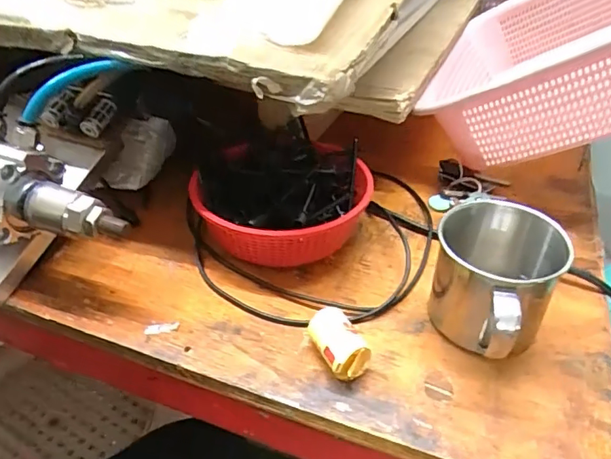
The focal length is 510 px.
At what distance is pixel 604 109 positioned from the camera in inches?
14.96

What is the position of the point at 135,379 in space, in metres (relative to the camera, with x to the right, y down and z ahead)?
(-0.113, 0.100, 0.337)

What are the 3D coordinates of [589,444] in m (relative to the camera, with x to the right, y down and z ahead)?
(0.148, 0.112, 0.262)

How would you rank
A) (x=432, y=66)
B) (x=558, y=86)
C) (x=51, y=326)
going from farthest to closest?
(x=432, y=66) > (x=558, y=86) > (x=51, y=326)

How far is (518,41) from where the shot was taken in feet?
2.079

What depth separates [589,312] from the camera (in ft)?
1.100

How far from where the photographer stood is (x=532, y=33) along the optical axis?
2.051ft

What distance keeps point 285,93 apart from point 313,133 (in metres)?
0.177

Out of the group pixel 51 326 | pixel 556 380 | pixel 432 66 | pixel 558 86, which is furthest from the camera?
pixel 432 66

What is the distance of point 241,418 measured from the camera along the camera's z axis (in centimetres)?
31.0

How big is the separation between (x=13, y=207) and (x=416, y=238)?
0.932 feet

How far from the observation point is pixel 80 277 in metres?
0.363

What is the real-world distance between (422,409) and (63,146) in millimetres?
332

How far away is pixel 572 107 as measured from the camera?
386 mm

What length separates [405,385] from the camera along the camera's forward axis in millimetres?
292

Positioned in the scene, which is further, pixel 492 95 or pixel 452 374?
pixel 492 95

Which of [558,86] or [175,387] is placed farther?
[558,86]

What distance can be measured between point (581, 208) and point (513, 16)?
11.80 inches

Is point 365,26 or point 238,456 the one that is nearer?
point 365,26

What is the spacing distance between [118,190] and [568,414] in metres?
0.372

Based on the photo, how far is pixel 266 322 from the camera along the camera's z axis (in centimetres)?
33.0

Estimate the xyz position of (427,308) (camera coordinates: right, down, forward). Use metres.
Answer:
(0.082, 0.053, 0.339)

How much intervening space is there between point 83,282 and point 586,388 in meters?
0.331
